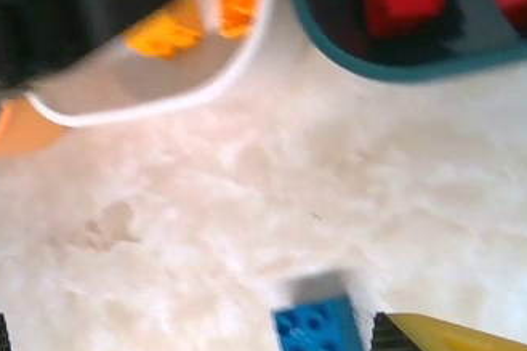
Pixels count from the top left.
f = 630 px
The Euclidean distance from the gripper fingertips to the blue brick near (319, 337) is 203 mm.
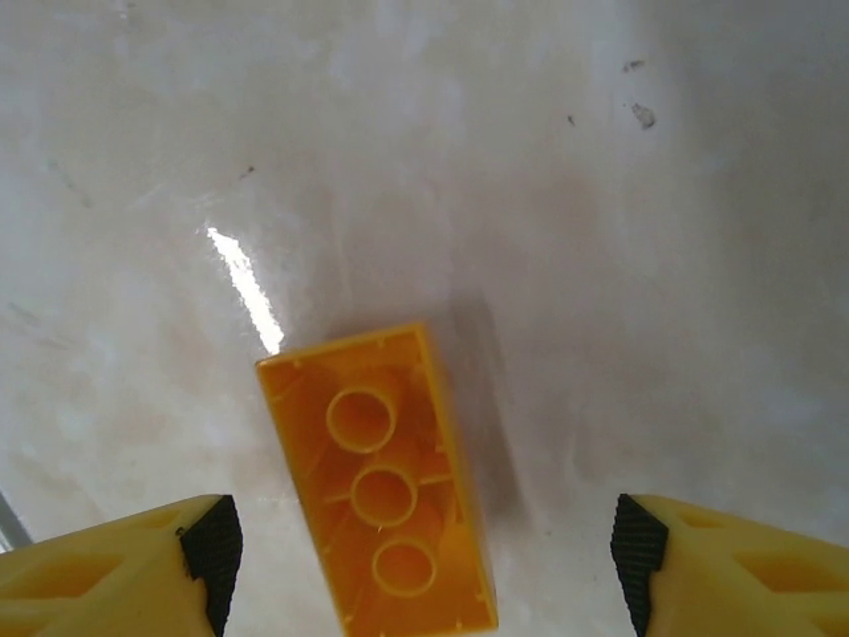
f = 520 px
The Euclidean distance from the gripper fingertips to the upside-down orange lego near (378, 491) is 13 mm.
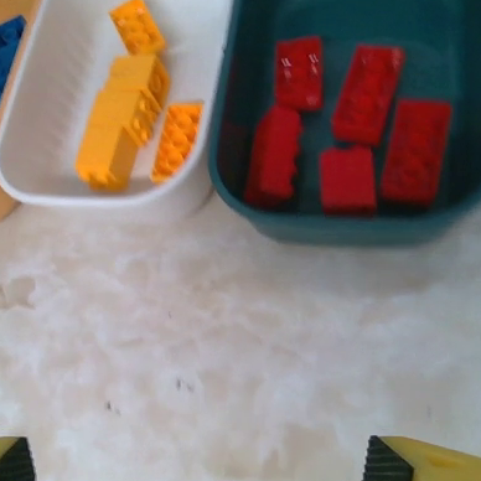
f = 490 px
The Euclidean distance from the gripper fingertips to the white tray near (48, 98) is 374 mm.
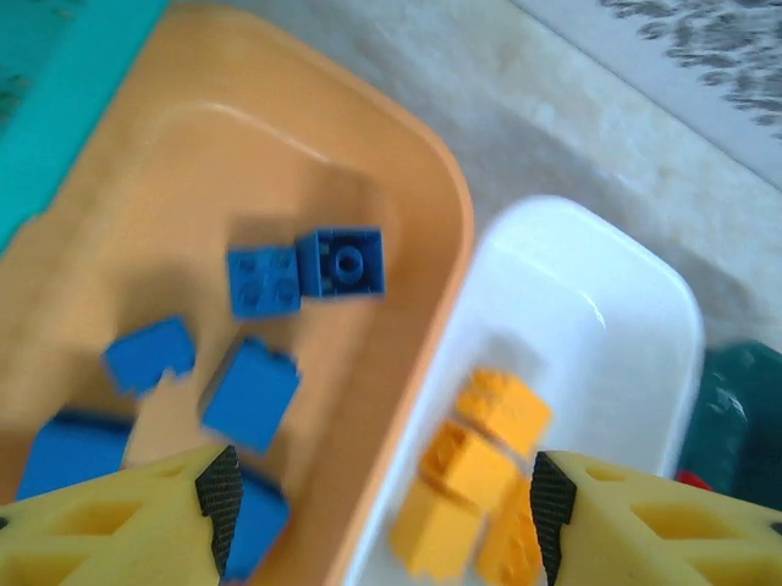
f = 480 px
The Euclidean distance from the gripper fingertips to the white tray near (660, 280) is 251 mm.
